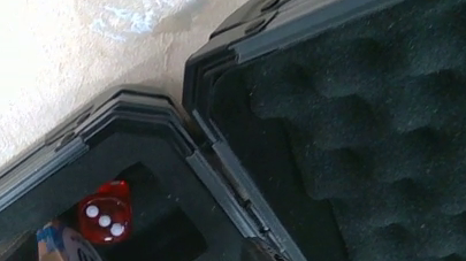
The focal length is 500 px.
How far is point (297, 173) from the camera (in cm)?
16.0
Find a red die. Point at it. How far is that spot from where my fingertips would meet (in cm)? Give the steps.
Where the fingertips would meet: pixel (138, 244), depth ≈ 14.8 cm
Red die: pixel (104, 206), depth ≈ 16.6 cm
Ahead = object depth - fingertip depth = 16.6 - 14.8 = 1.8 cm
Right of the fingertips ≈ -1.2 cm
Down from the fingertips ≈ -1.0 cm
Total distance = √(ahead² + right² + down²) = √(1.8² + (-1.2)² + (-1.0)²) = 2.4 cm
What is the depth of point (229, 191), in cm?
16.0
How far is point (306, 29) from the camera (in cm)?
10.7
